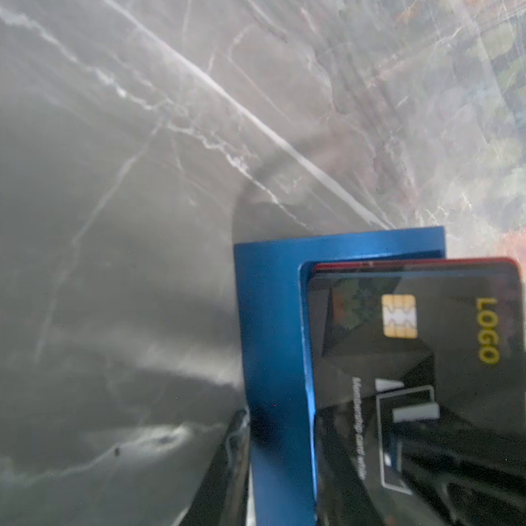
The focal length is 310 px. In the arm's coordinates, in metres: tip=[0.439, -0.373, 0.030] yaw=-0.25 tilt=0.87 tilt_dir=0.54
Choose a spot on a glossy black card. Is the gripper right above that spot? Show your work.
Glossy black card: pixel (417, 353)
Going straight down, the gripper lands at: (287, 424)
Offset right in the picture ≈ 0.015 m
Offset up in the picture ≈ 0.023 m
Picture right, in the arm's axes = (cos(yaw), sin(yaw)) = (cos(-0.25), sin(-0.25)) = (0.969, -0.247)
Picture up, in the arm's axes = (-sin(yaw), cos(yaw)) = (0.247, 0.969)
Move = offset right × picture right + offset up × picture up = 0.015 × (0.969, -0.247) + 0.023 × (0.247, 0.969) = (0.020, 0.019) m
Target = tip + move = (0.439, -0.373) + (0.020, 0.019) = (0.459, -0.354) m
Distance to move = √(0.020² + 0.019²) = 0.028 m
Lined up (within 0.02 m)? 0.028 ≥ 0.02, so no
